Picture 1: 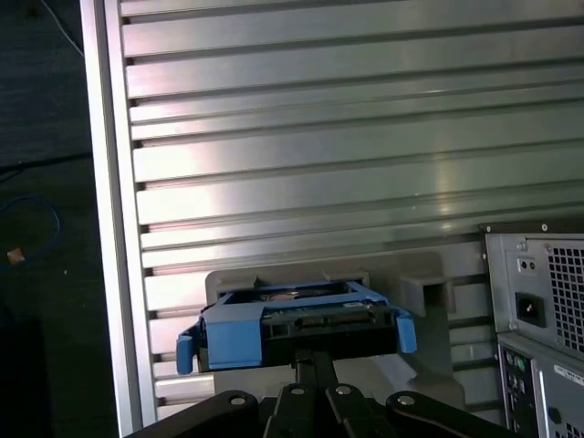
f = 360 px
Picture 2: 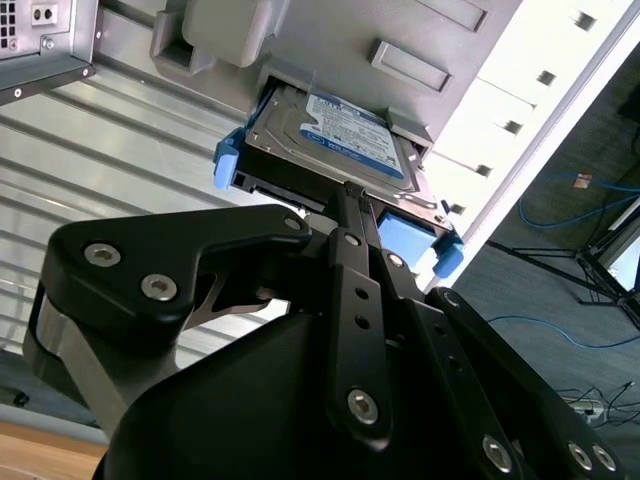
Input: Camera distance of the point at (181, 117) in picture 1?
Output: Approx. 13.3in
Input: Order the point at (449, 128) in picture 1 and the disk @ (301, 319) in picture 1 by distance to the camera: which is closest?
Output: The disk @ (301, 319) in picture 1
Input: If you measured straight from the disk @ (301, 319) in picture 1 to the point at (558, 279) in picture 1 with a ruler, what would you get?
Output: Approx. 8.3in
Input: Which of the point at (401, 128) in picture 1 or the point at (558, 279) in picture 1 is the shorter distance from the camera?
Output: The point at (558, 279) in picture 1
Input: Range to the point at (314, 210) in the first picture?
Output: Approx. 13.3in
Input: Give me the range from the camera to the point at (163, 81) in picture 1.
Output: Approx. 13.3in
